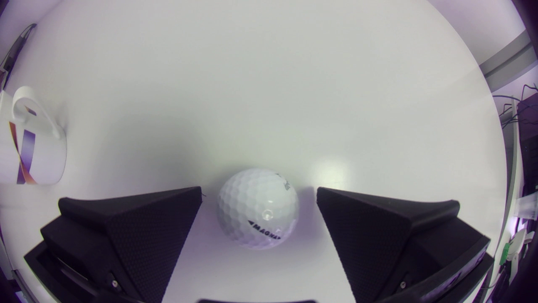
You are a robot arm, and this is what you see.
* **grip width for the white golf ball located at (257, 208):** 4 cm.
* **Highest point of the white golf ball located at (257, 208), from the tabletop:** 4 cm.
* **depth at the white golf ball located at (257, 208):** 8 cm.
